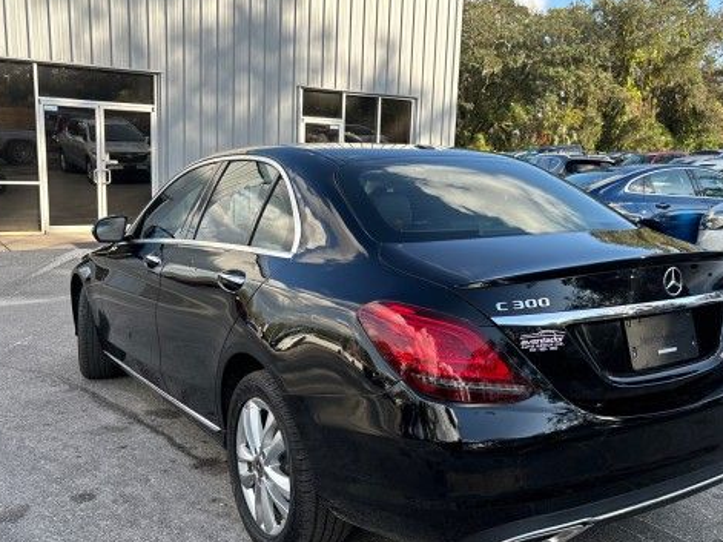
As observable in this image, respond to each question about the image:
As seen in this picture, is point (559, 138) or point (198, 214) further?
point (559, 138)

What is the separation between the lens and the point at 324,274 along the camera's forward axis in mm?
2806

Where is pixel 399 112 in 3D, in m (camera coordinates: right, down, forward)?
(0.84, -3.41, 17.32)

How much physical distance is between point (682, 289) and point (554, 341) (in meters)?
0.61

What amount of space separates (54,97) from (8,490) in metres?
11.0

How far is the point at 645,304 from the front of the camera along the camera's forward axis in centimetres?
255

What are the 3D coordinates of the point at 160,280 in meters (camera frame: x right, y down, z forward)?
(-0.99, 0.05, 3.95)

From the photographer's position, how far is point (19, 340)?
6.61m

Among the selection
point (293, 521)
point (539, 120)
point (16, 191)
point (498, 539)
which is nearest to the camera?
point (498, 539)

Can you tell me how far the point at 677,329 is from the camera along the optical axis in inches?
104

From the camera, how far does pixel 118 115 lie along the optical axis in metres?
14.0

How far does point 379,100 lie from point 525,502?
15221 mm

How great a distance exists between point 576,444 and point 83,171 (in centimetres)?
1299

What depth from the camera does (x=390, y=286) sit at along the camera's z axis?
2.54 metres

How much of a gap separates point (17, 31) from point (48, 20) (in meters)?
0.51

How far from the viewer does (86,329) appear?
206 inches

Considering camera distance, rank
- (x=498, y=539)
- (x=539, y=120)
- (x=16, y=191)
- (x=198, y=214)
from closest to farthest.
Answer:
(x=498, y=539), (x=198, y=214), (x=16, y=191), (x=539, y=120)

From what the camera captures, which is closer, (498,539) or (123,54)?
(498,539)

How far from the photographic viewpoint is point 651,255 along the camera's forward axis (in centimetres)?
275

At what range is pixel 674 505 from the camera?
3.39 meters

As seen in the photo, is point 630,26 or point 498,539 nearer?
point 498,539

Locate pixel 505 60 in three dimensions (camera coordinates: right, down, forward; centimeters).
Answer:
(591, -859, 3265)

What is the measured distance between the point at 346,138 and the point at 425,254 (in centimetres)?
1360
